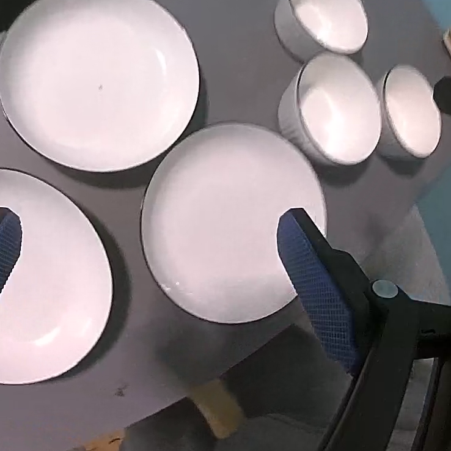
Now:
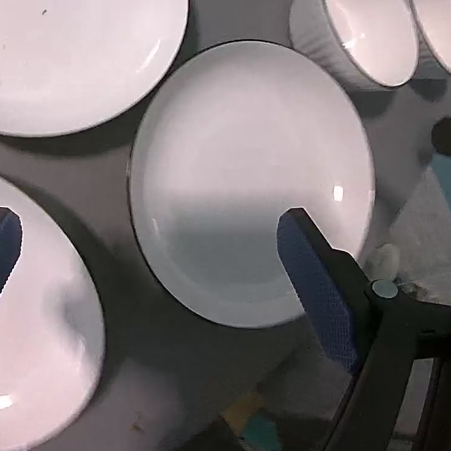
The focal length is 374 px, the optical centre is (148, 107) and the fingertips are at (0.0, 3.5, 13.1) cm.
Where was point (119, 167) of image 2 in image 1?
[137, 201]
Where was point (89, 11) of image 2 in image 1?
[131, 89]
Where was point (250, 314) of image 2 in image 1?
[222, 316]
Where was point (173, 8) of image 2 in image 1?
[186, 94]
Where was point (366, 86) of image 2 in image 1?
[327, 163]
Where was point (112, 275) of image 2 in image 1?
[123, 275]
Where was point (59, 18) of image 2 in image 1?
[111, 91]
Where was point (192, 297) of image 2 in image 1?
[182, 298]
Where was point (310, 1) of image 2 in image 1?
[291, 95]
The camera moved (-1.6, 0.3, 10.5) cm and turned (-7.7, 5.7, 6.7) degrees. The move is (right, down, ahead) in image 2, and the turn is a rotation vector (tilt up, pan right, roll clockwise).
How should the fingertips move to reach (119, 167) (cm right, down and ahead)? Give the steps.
Match in image 1: (137, 201)
Lens distortion: too large to triangulate
Depth ~ 21.5 cm
Right of the camera = (x - centre x) * depth / focal length = (119 - 148) * 21.5 / 374 = -1.7 cm
Down from the camera = (y - centre y) * depth / focal length = (167 - 107) * 21.5 / 374 = 3.4 cm
Offset = (right, down, depth) - fingertips = (-1.7, 3.4, 21.5) - (0.0, 3.5, 13.1) = (-1.7, -0.1, 8.4) cm
Would the fingertips close on that exact spot? no
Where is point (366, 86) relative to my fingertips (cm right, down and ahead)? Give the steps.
Match in image 1: (327, 163)
Lens distortion: too large to triangulate
Depth ~ 23.3 cm
Right of the camera ~ 15.5 cm
Down from the camera ~ -1.5 cm
Offset = (right, down, depth) - fingertips = (15.5, -1.5, 23.3) - (0.0, 3.5, 13.1) = (15.5, -5.0, 10.2) cm
Would the fingertips close on that exact spot? no
